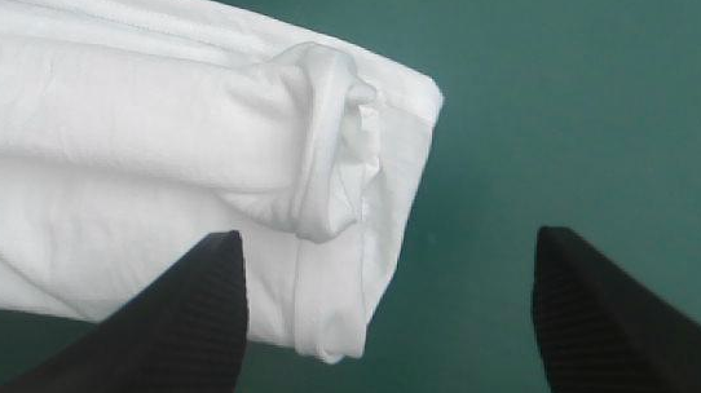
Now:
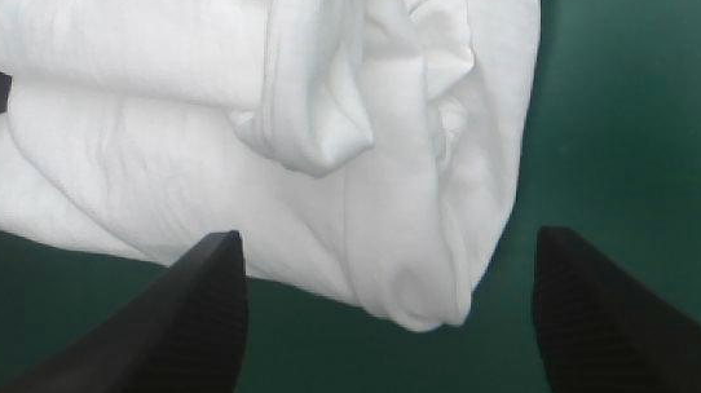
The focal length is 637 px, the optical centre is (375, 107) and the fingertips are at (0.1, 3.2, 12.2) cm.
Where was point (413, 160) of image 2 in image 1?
[350, 236]
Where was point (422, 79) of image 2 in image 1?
[361, 179]
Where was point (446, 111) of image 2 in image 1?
[363, 203]
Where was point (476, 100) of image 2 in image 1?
[375, 195]
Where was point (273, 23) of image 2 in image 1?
[310, 138]
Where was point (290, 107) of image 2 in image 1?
[318, 196]
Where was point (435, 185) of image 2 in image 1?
[360, 254]
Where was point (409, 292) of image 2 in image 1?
[331, 333]
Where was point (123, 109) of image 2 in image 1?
[78, 183]
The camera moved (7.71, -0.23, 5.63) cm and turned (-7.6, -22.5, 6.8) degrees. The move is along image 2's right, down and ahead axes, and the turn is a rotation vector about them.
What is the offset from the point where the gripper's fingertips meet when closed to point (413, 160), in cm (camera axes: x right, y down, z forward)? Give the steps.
Match in image 1: (350, 236)
Lens distortion: small
With the camera's turn undone = (350, 236) rotated by (7.6, 22.5, -6.8) degrees = (619, 141)
Parallax in x = 619 - 413 = 206 px
Pixels from centre = 619 - 375 = 244 px
Depth = (focal length · move right - pixels from centre · move ahead) / parallax = (637 · 7.71 - 244 · 5.63) / 206 = (4911.27 - 1373.72) / 206 = 3537.55 / 206 = 17.2 cm
Right of the camera = (x - centre x) · depth / focal length = (413 - 375) · 17.2 / 637 = 1.0 cm
Down from the camera = (y - centre y) · depth / focal length = (160 - 107) · 17.2 / 637 = 1.4 cm
From the fingertips = (right, down, depth) - fingertips = (1.0, 1.4, 17.2) - (0.1, 3.2, 12.2) = (0.9, -1.8, 5.0) cm
Would closing now pinch that exact spot? no
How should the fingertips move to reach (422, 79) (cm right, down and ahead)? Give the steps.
Match in image 1: (361, 179)
Lens distortion: small
With the camera's turn undone = (361, 179) rotated by (7.6, 22.5, -6.8) degrees = (626, 81)
Parallax in x = 626 - 422 = 204 px
Pixels from centre = 626 - 375 = 251 px
Depth = (focal length · move right - pixels from centre · move ahead) / parallax = (637 · 7.71 - 251 · 5.63) / 204 = (4911.27 - 1413.13) / 204 = 3498.14 / 204 = 17.1 cm
Right of the camera = (x - centre x) · depth / focal length = (422 - 375) · 17.1 / 637 = 1.3 cm
Down from the camera = (y - centre y) · depth / focal length = (79 - 107) · 17.1 / 637 = -0.8 cm
From the fingertips = (right, down, depth) - fingertips = (1.3, -0.8, 17.1) - (0.1, 3.2, 12.2) = (1.2, -4.0, 4.9) cm
Would closing now pinch that exact spot? no
